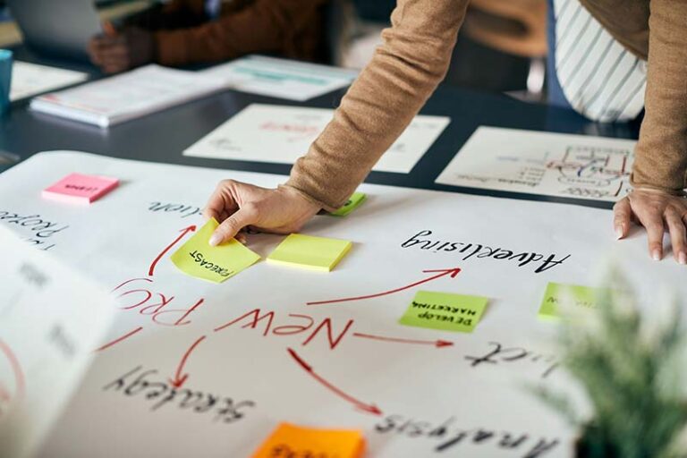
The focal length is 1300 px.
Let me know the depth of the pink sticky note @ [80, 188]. From the viewpoint of this photo, the pink sticky note @ [80, 188] is 1.50 m away.
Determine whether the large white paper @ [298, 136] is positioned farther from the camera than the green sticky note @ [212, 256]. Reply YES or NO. YES
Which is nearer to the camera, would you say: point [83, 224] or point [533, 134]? Looking at point [83, 224] and point [533, 134], the camera sits closer to point [83, 224].
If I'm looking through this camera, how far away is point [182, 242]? The scene depth at point [182, 242] is 1.37 m.
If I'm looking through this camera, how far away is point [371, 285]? The estimated depth of point [371, 285] from the camera is 1.27 m.
